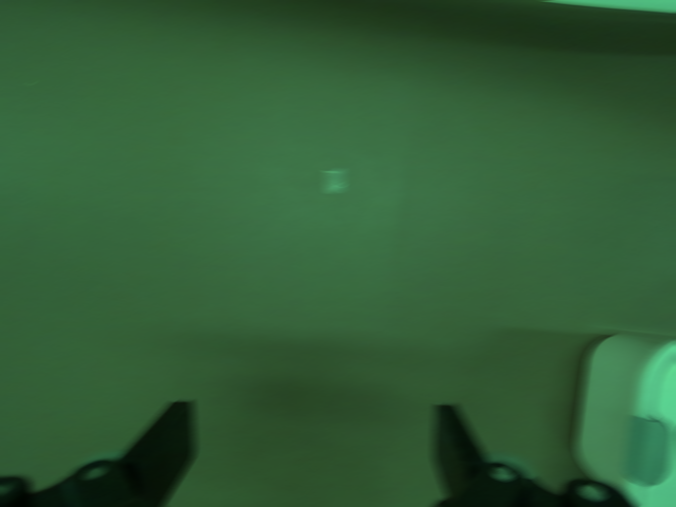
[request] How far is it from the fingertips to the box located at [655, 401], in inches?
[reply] 15.6
